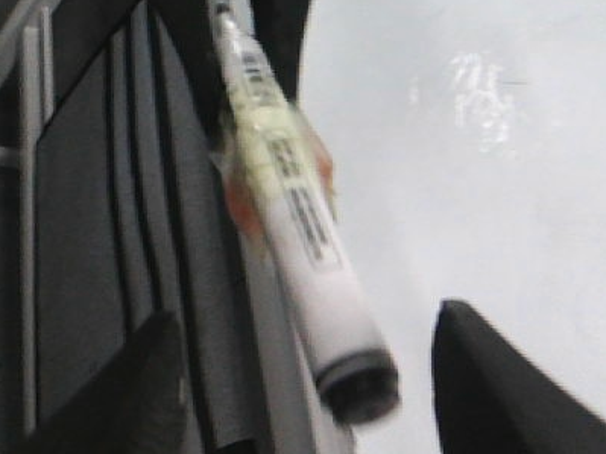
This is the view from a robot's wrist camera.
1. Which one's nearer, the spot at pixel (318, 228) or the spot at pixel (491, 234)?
spot at pixel (318, 228)
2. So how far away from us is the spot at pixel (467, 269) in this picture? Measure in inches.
14.0
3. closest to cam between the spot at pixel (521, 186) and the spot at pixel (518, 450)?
spot at pixel (518, 450)
